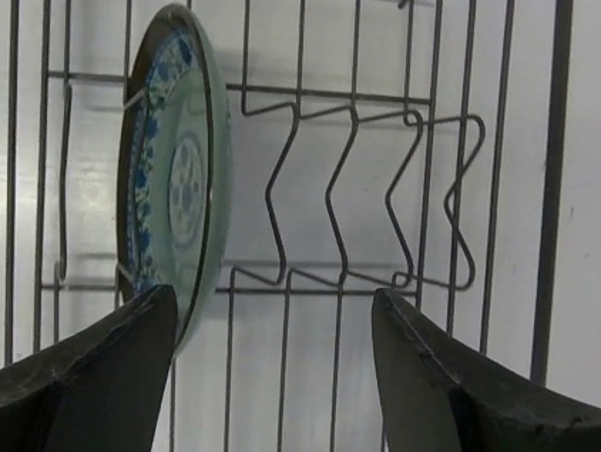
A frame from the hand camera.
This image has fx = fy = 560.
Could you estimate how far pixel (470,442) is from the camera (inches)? 2.5 in
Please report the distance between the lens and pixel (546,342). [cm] 36.0 cm
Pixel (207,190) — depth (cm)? 18.2 cm
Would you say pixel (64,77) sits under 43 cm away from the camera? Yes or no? Yes
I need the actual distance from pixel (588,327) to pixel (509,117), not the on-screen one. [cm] 14.7 cm
